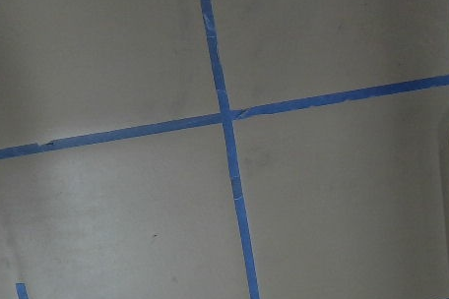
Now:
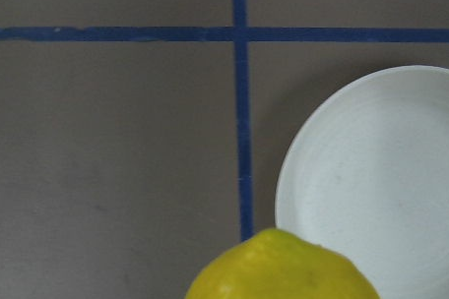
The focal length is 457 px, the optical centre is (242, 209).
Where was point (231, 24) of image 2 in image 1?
out of view
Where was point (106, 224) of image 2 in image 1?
out of view
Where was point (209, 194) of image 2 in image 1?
out of view
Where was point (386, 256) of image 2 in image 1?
out of view
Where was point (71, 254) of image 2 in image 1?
[319, 14]
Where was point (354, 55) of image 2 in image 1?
out of view
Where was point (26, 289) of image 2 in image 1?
[286, 50]
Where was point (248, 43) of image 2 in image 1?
out of view
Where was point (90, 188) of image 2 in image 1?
out of view
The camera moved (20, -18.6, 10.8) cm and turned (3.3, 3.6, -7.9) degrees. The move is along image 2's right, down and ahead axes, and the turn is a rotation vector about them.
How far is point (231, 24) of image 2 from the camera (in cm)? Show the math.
Match in image 1: out of view, so can't triangulate
Estimated depth ≈ 32.5 cm
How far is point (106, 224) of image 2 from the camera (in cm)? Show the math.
Match in image 1: out of view, so can't triangulate
Estimated depth ≈ 34.5 cm
